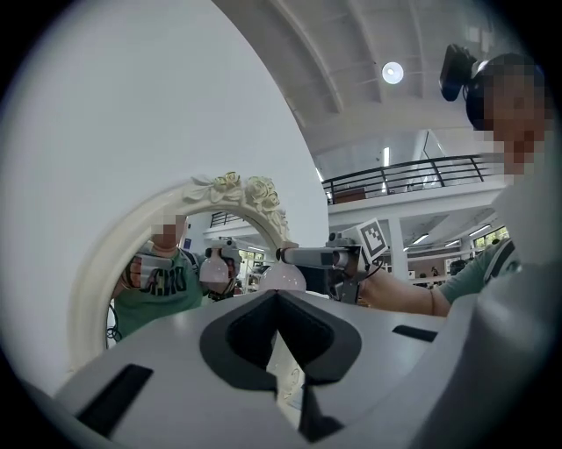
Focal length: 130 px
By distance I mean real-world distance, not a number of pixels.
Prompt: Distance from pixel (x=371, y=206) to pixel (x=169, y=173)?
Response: 3.11 m.

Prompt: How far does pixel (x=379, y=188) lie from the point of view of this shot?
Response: 2.65 m.

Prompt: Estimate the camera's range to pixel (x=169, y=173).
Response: 0.15 m.

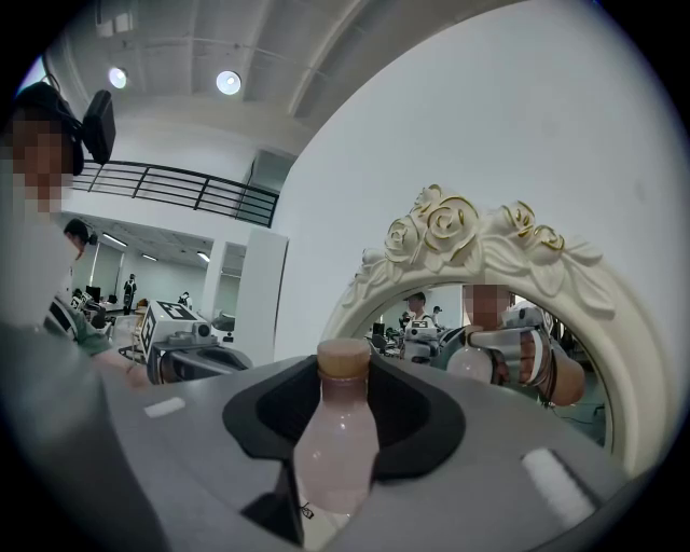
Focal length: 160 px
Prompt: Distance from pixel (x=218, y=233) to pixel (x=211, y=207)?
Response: 0.75 m.

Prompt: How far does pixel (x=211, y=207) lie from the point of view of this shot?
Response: 2.70 m.

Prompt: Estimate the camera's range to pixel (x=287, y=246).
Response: 1.07 m.

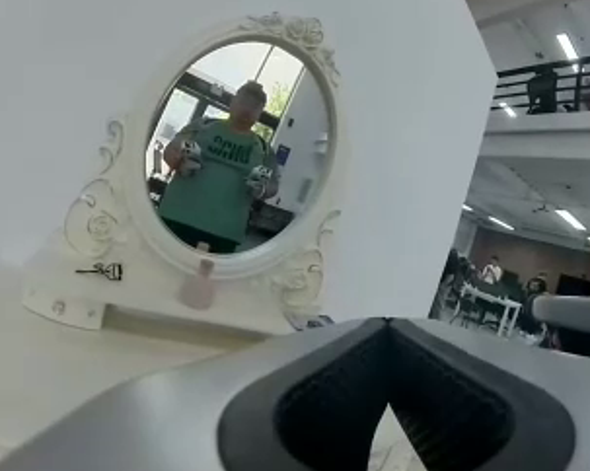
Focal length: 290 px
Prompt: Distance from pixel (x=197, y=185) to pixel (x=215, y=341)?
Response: 0.38 m.

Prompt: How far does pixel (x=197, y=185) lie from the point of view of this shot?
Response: 0.75 m.

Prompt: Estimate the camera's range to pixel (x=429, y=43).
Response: 0.84 m.

